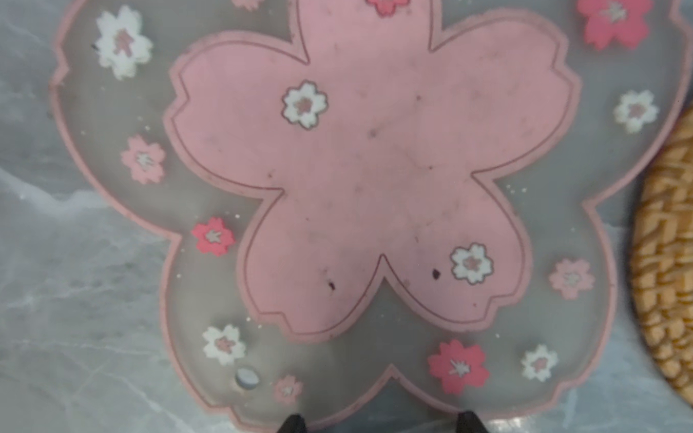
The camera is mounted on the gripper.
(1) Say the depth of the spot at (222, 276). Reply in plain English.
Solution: Approximately 3.8 inches.
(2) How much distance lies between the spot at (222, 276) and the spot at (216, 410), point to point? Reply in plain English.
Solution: 1.4 inches
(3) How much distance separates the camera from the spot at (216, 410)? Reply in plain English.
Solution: It's about 3.9 inches away.
